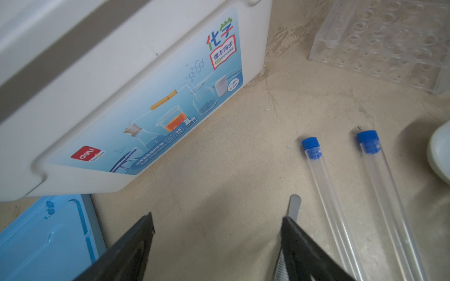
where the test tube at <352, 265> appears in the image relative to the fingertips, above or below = below
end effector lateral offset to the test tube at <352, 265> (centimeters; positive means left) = -12.1
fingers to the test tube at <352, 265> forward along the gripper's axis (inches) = 0.5
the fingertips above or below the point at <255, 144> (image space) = below
